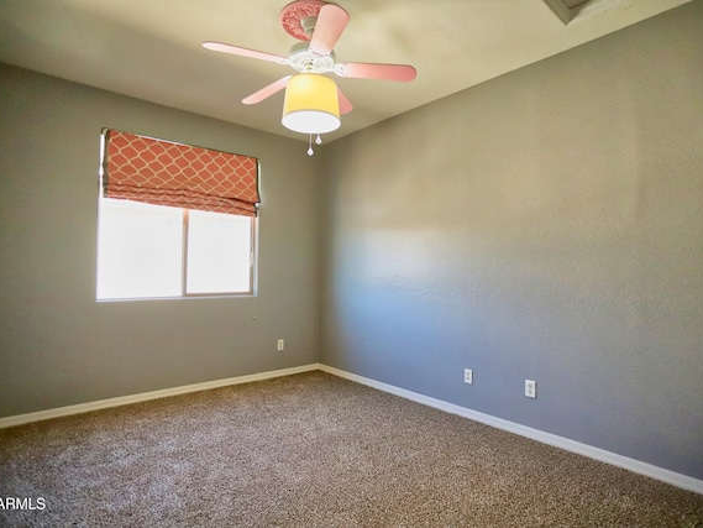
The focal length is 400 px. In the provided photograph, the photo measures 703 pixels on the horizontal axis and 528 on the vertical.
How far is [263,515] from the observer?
183 cm

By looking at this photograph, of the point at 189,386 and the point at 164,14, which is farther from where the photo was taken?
the point at 189,386

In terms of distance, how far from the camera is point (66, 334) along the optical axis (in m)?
3.07

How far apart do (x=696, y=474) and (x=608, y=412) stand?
17.7 inches

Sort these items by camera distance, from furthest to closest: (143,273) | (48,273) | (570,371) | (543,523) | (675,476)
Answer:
(143,273), (48,273), (570,371), (675,476), (543,523)

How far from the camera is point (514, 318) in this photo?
284 cm

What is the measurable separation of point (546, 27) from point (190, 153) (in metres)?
2.95

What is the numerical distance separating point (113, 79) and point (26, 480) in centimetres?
270

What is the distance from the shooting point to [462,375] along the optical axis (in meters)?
3.15

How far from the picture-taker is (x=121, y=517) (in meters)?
1.80

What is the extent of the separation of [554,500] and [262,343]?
2.92m

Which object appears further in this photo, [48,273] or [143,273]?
[143,273]

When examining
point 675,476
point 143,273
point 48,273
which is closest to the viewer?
point 675,476

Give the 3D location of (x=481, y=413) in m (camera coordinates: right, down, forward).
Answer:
(0.98, 1.13, 3.02)

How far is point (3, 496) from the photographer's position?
1.95 meters

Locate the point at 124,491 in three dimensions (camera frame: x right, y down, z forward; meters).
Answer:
(-1.14, 1.14, 2.02)

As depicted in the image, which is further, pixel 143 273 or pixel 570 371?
pixel 143 273

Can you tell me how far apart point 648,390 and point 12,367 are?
13.5ft

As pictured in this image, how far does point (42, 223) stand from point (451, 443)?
3310 millimetres

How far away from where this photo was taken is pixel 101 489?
6.68ft

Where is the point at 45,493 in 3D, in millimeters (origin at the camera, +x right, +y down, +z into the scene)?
(-1509, 1132, 1977)

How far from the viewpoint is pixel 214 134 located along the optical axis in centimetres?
385

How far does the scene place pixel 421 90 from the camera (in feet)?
10.4
